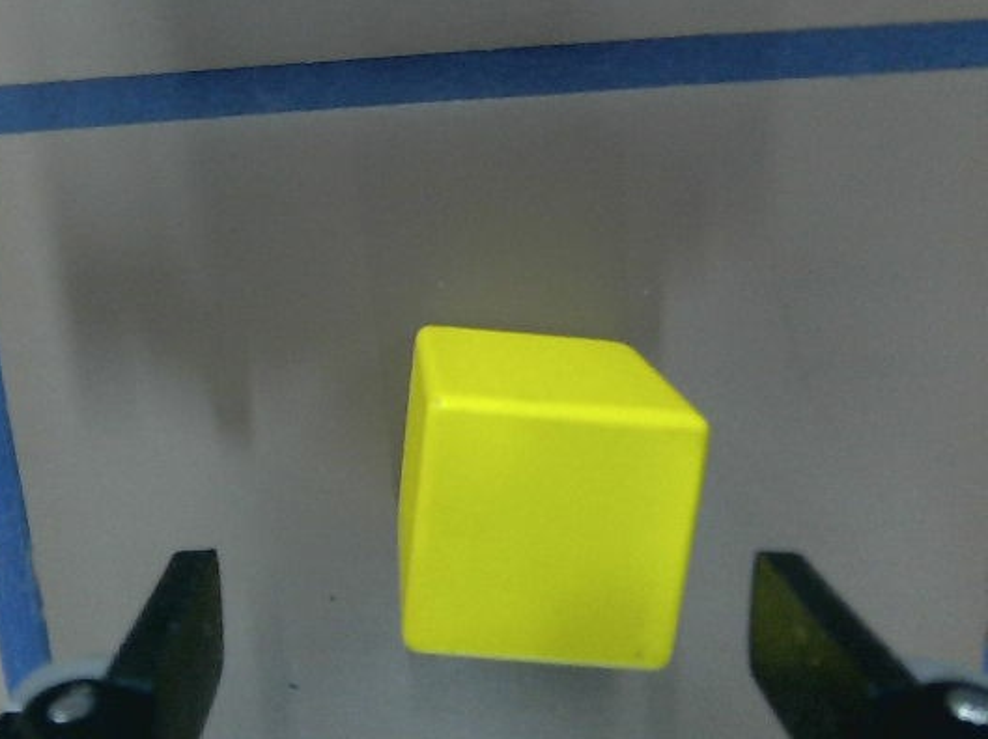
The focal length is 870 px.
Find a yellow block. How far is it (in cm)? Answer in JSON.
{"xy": [550, 497], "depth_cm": 15.2}
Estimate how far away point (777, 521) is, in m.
0.207
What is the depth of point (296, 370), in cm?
19.8
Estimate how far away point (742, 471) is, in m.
0.204
